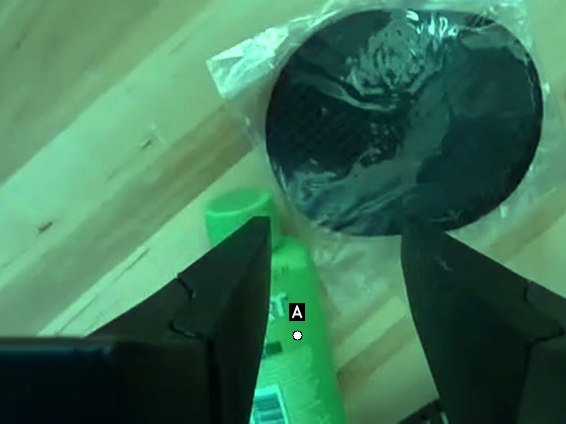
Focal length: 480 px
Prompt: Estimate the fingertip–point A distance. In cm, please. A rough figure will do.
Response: Roughly 5 cm

